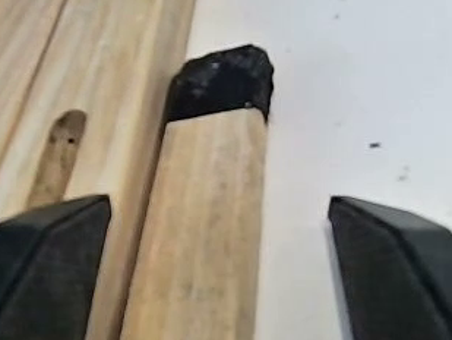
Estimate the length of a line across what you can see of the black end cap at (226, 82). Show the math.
Real size ≈ 2.9 cm
Edges: (171, 82), (272, 82)
Apparent size = 272 - 171 = 101 px
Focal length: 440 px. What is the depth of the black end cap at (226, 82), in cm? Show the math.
Distance from the camera = focal length · real size / apparent size = 440 · 2.9 / 101 = 12.6 cm
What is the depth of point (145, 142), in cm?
11.6
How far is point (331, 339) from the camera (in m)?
0.089
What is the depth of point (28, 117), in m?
0.125
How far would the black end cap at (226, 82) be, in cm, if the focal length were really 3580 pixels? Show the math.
Distance from the camera = focal length · real size / apparent size = 3580 · 2.9 / 101 = 102.8 cm
